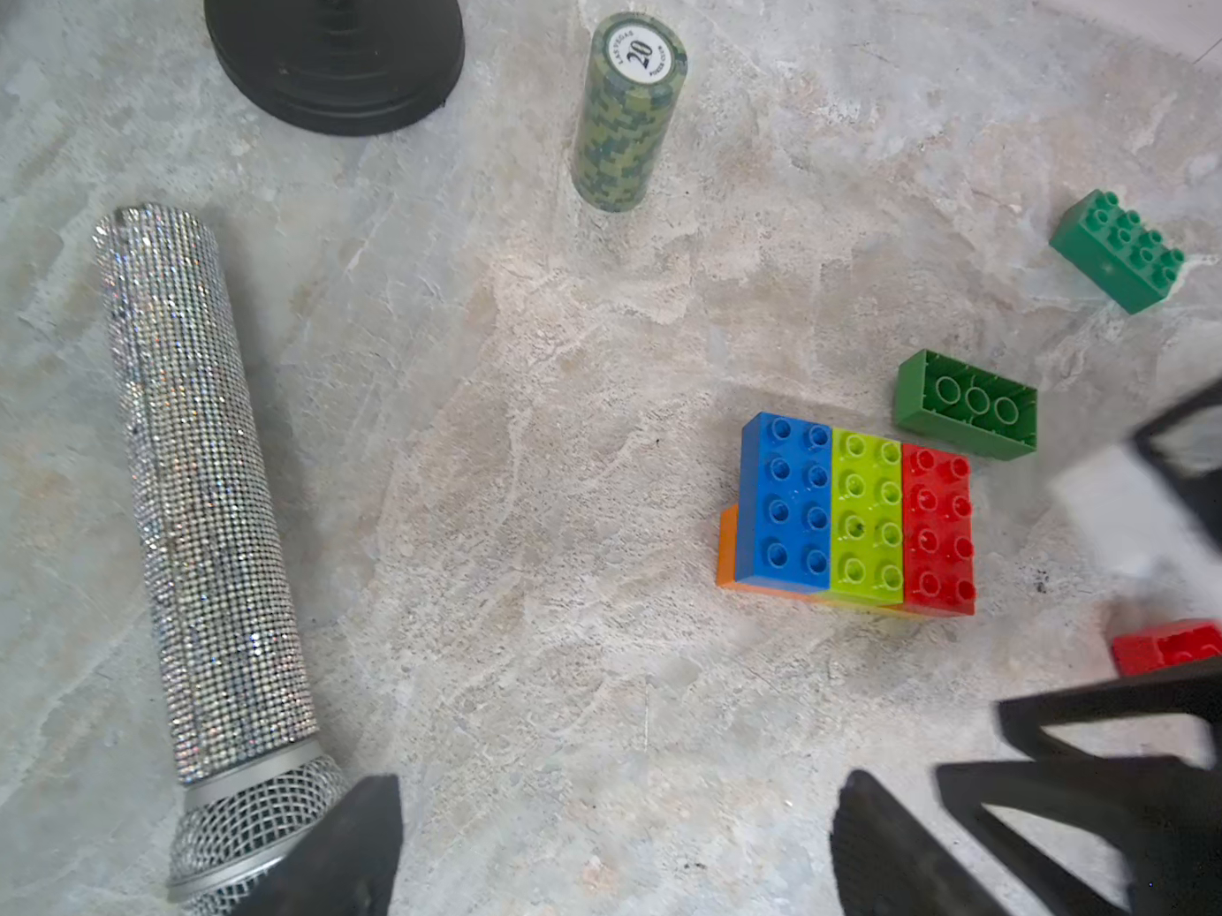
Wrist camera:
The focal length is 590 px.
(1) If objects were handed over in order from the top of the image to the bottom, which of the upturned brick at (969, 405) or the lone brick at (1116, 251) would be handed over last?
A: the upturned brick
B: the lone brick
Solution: A: the upturned brick
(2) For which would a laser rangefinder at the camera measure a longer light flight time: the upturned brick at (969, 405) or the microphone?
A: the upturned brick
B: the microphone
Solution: A: the upturned brick
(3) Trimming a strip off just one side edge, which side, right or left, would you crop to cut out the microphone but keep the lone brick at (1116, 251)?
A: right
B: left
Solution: B: left
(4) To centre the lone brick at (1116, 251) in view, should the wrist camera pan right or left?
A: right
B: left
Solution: A: right
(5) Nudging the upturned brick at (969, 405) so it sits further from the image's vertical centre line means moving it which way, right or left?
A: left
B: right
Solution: B: right
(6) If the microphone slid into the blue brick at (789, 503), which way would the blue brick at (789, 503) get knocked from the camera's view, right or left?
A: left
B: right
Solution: B: right
